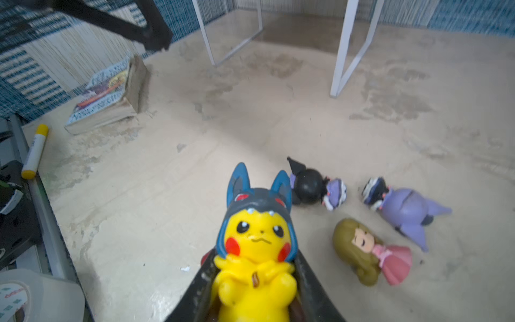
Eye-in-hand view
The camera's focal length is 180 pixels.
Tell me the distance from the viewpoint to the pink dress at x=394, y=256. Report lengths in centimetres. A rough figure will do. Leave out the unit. 14
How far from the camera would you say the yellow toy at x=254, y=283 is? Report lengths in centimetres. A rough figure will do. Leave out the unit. 7
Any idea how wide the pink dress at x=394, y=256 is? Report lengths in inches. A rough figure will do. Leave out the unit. 1
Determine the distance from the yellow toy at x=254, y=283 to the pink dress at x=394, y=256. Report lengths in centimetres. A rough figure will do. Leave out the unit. 13
